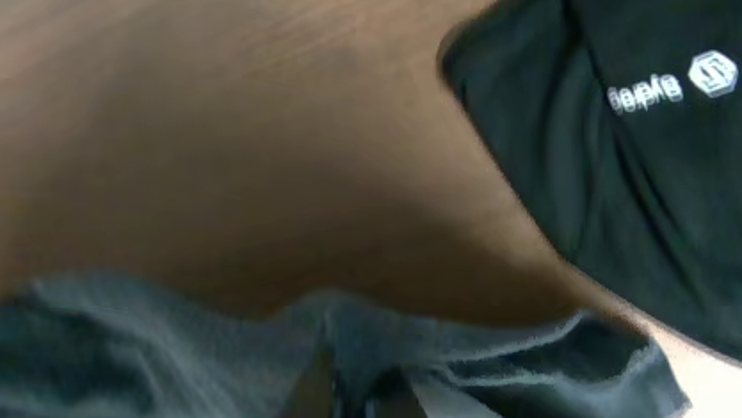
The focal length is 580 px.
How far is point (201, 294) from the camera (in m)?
0.465
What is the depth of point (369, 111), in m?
0.426
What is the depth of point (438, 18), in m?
0.413
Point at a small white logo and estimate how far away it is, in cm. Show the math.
Location: (714, 73)
Endpoints: (713, 52), (713, 96)
Apparent span = 96 - 52 = 44 px
Real span ≈ 2.7 cm
Depth = focal length * real span / apparent span = 580 * 2.7 / 44 = 35.6 cm
